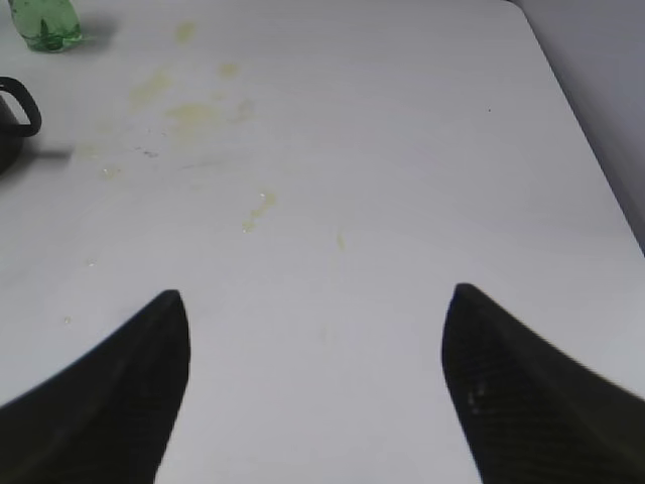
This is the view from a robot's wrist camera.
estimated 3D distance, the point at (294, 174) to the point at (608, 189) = 0.269 m
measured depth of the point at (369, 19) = 0.585 m
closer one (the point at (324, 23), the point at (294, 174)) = The point at (294, 174)
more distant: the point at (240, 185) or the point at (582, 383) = The point at (240, 185)
